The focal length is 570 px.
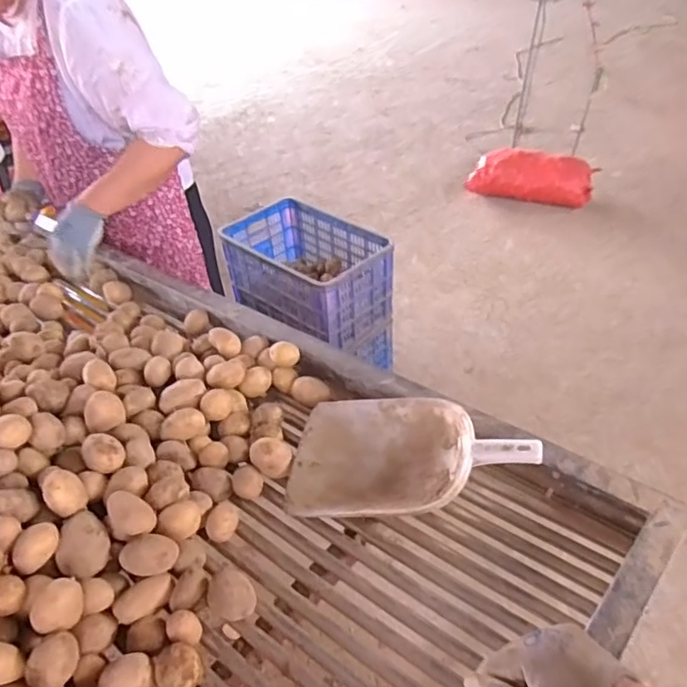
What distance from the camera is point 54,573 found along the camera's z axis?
654 millimetres

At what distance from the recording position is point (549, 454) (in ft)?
2.25

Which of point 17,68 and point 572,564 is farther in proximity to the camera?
point 17,68

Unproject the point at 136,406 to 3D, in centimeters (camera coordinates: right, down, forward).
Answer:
(-29.8, 9.5, 84.8)

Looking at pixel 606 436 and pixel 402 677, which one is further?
pixel 606 436

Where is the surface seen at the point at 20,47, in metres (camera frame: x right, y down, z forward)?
(-0.588, -0.534, 1.170)

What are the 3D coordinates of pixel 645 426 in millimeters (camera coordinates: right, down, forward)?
(1067, 296, 1925)

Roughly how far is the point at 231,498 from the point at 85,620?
0.23 meters

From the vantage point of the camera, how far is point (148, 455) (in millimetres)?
773

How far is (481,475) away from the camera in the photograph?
0.75 m

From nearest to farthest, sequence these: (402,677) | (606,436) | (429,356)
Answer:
(402,677), (606,436), (429,356)

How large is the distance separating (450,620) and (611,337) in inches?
74.55

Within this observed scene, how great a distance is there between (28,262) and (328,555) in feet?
3.45

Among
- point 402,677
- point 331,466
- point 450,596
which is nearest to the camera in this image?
point 402,677

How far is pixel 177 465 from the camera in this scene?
0.76 meters

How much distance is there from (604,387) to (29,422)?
1930 mm

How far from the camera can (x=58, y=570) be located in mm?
653

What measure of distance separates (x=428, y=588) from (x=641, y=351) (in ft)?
6.09

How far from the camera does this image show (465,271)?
267.9 centimetres

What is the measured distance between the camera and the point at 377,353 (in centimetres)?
202.0

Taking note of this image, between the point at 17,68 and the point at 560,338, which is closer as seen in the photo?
the point at 17,68

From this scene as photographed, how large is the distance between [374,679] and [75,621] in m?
0.32

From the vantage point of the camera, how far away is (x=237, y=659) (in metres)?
0.60
